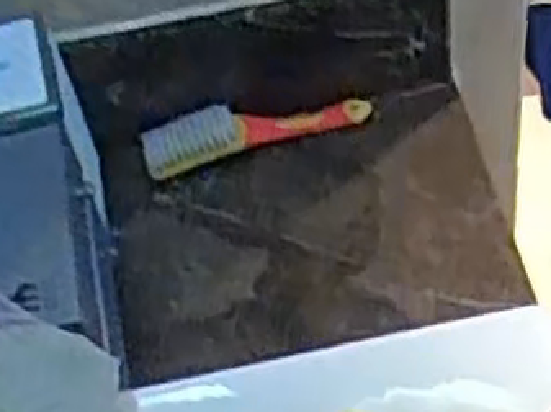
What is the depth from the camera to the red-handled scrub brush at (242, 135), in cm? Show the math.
Edge pixels: (144, 163), (367, 100)
True span parallel to the image plane ≈ 16.7 cm
Span in the image = √((367 − 144)² + (163 − 100)²) = 232 px
Focal length ≈ 1240 px
Distance from the camera = focal length × true span ÷ span in the image = 1240 × 16.7 ÷ 232 = 89.3 cm
